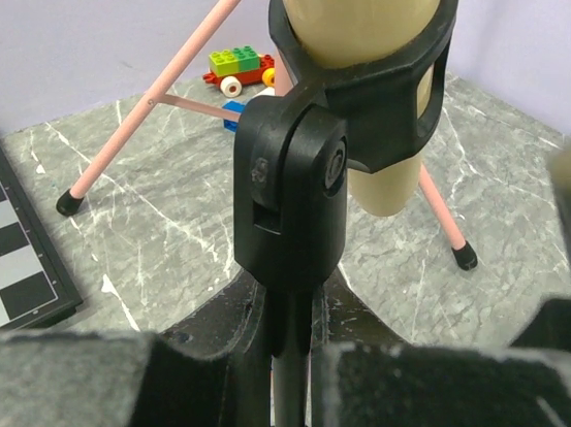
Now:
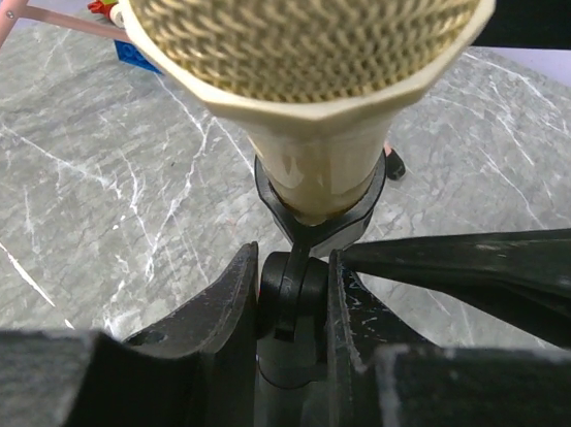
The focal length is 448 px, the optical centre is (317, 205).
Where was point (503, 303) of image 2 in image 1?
moved
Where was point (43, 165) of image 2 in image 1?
[155, 223]
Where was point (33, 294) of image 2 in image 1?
hidden
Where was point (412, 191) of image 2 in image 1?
[482, 283]
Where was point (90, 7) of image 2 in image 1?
[204, 78]
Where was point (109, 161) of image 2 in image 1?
[209, 224]
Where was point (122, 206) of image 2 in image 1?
[217, 269]
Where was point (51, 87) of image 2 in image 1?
[166, 149]
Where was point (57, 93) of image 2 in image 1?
[171, 155]
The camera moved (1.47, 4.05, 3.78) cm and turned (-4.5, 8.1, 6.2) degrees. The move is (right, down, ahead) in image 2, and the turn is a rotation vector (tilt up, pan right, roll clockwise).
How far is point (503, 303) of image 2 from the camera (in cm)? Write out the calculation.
In image 1: it moved, so can't triangulate
Depth by eye: about 11.4 cm
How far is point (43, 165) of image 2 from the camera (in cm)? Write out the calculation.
In image 1: (155, 223)
Lens distortion: small
With the camera's turn undone = (155, 223) rotated by (4.5, -8.1, -6.2) degrees = (81, 210)
Parallax in y = 210 - 165 = 45 px
Pixels from centre = 210 - 205 = 5 px
Depth = (focal length * move down - pixels from centre * move ahead) / parallax = (448 * 4.05 - 5 * 3.78) / 45 = (1814.4 - 18.9) / 45 = 1795.5 / 45 = 39.9 cm
